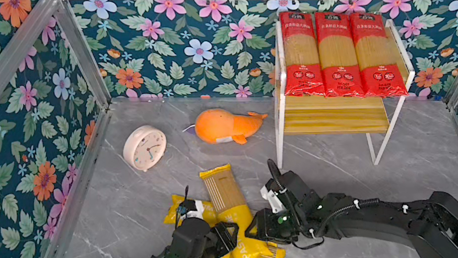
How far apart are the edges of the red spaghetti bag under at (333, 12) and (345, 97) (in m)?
0.266
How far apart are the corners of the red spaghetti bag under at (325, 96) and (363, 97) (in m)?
0.081
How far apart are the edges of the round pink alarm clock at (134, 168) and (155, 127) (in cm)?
13.0
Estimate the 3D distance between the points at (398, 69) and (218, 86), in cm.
62.3
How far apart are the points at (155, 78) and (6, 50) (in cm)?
46.3
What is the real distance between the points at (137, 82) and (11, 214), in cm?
54.5
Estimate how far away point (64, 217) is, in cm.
102.6
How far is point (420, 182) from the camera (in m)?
1.033
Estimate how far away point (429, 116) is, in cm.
118.7
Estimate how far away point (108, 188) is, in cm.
102.6
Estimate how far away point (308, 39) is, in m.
0.862
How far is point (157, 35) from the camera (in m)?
1.077
